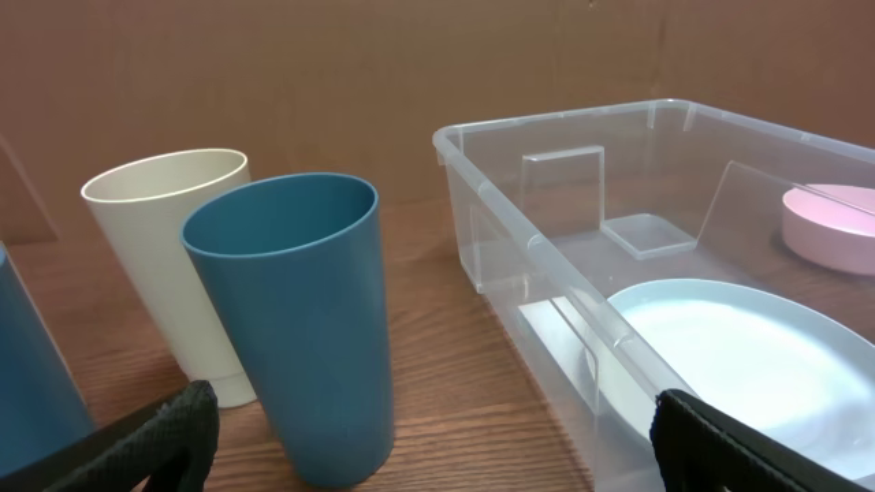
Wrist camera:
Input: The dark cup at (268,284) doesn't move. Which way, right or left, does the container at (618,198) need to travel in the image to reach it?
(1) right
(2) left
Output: 2
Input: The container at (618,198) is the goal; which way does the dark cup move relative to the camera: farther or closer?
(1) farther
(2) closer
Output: 1
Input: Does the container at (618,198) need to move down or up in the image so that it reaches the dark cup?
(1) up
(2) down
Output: 2
